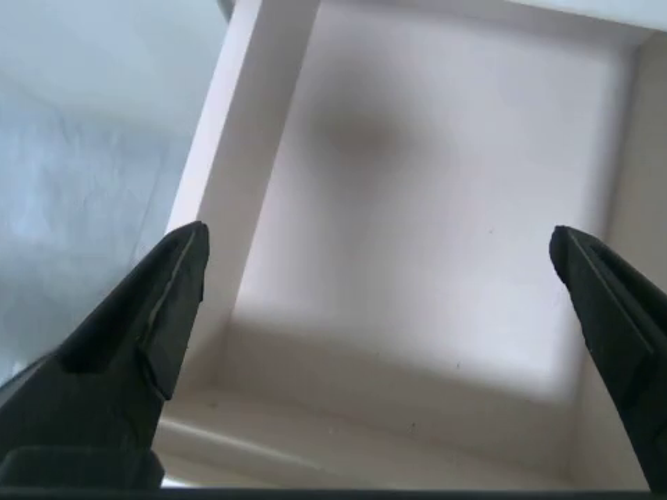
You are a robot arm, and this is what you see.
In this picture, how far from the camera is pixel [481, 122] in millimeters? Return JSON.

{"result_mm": 422}

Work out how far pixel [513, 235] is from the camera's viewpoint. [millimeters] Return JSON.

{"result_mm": 419}

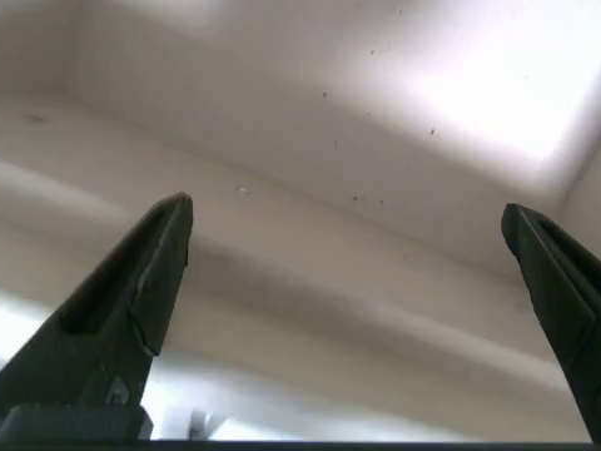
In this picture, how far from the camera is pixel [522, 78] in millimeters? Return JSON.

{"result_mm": 253}

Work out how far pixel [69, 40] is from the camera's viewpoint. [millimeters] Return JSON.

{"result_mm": 232}

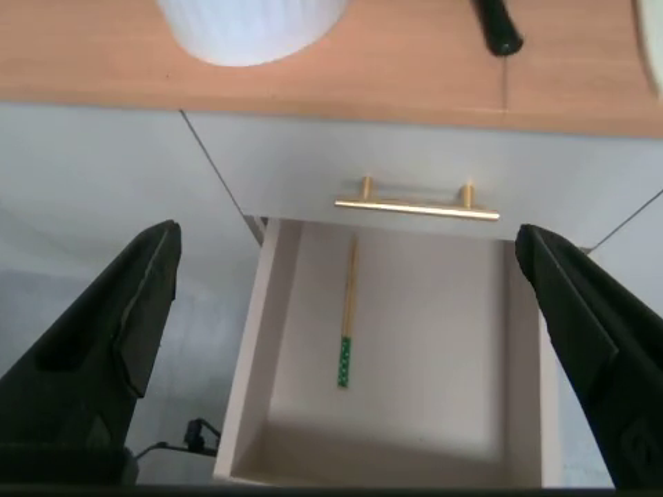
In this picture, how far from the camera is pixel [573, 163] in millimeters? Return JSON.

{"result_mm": 358}

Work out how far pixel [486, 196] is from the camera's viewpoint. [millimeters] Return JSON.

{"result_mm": 426}

